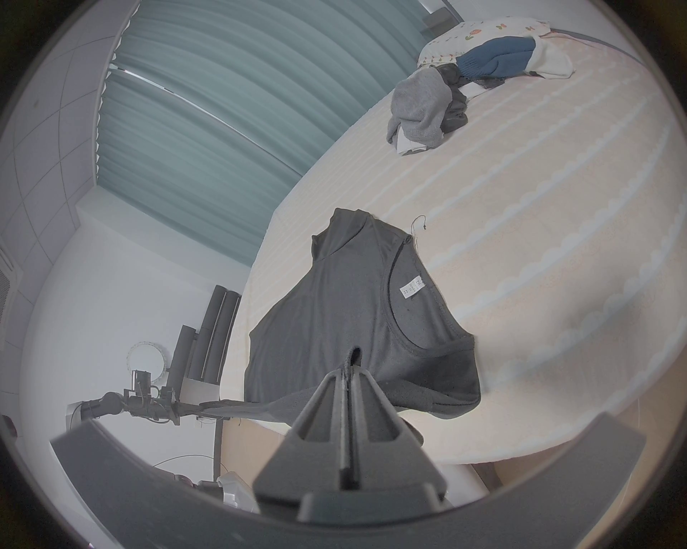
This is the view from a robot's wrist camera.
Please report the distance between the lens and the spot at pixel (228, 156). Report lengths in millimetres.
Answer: approximately 1376 mm
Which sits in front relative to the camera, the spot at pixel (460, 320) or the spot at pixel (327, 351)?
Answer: the spot at pixel (460, 320)
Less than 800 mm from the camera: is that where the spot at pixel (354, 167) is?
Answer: yep
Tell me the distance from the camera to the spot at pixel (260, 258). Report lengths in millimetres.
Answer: approximately 1115 mm
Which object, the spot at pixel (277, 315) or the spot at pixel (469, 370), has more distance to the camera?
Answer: the spot at pixel (277, 315)
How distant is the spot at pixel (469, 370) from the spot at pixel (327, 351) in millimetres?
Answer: approximately 221 mm
